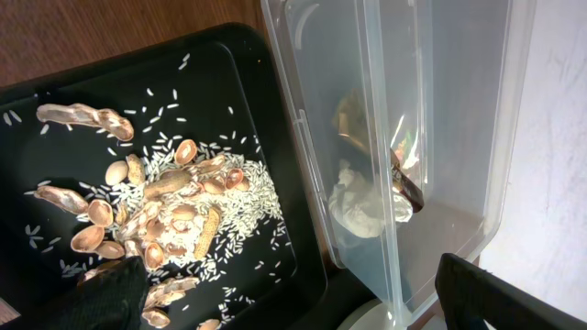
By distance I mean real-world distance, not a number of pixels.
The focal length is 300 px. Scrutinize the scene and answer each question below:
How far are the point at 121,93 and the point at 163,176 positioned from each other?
0.061 meters

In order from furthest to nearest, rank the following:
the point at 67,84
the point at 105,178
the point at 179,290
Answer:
the point at 179,290 → the point at 105,178 → the point at 67,84

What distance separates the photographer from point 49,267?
19.1 centimetres

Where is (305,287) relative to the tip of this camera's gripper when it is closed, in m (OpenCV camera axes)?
(0.013, 0.095, 0.221)

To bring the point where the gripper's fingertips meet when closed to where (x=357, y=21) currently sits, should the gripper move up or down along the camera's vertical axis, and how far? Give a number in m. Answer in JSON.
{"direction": "up", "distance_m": 0.115}

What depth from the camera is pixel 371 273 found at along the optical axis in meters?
0.310

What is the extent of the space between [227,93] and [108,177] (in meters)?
0.099

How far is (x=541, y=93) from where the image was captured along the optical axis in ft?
1.456

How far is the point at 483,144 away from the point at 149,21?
33.2 centimetres

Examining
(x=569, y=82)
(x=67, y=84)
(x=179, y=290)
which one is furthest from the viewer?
(x=569, y=82)

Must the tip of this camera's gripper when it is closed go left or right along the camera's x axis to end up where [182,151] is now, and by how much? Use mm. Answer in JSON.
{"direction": "left", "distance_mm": 80}

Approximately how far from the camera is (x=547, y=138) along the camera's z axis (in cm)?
46.5

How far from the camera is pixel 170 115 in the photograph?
204 mm

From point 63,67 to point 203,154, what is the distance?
0.097 metres

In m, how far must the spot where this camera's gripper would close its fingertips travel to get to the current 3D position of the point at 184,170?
0.150

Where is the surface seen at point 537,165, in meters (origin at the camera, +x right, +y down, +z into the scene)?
(0.409, -0.001, 0.494)

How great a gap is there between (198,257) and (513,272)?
682mm

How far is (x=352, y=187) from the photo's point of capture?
0.926 ft

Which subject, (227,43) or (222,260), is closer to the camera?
(227,43)

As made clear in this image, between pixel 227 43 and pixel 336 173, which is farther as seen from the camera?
pixel 336 173

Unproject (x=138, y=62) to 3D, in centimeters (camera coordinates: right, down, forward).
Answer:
(-9.7, -6.4, 18.4)

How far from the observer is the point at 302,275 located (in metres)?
0.326

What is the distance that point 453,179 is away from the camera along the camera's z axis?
376 mm

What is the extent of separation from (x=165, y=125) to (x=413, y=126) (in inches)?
11.21

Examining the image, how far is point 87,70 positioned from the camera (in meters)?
0.171

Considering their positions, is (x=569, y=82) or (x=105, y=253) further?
(x=569, y=82)

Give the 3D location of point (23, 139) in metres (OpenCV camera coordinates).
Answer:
(-0.152, -0.015, 0.165)
